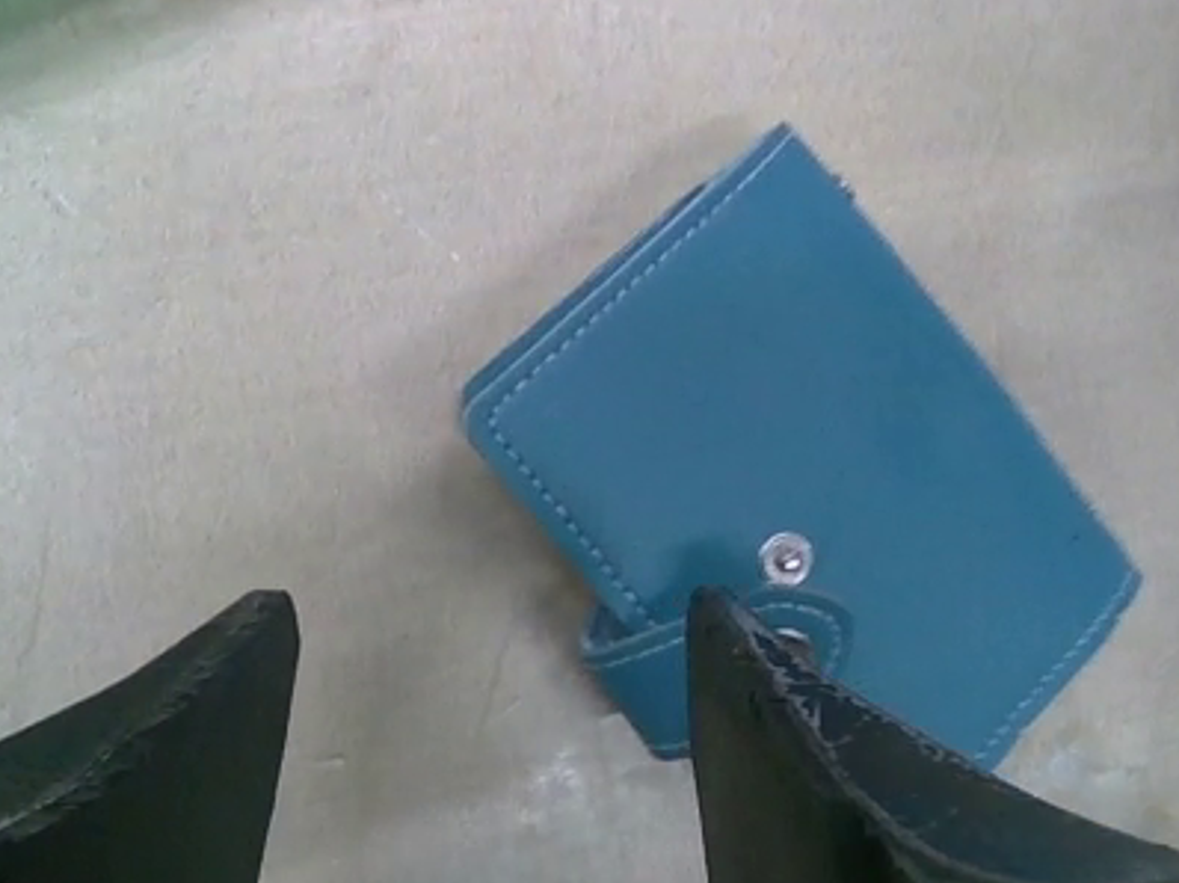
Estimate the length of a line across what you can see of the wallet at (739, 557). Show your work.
True size ≈ 8.5 cm
Edge pixels: (594, 672), (985, 364)
Size in the image = √((985 − 594)² + (672 − 364)²) = 498 px
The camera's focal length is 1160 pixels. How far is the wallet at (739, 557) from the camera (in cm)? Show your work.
Depth = focal length × true size ÷ size in the image = 1160 × 8.5 ÷ 498 = 19.8 cm
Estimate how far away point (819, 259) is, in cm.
18.7
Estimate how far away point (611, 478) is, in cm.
17.4
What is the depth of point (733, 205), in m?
0.182
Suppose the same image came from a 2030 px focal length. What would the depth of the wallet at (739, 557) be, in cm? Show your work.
Depth = focal length × true size ÷ size in the image = 2030 × 8.5 ÷ 498 = 34.6 cm
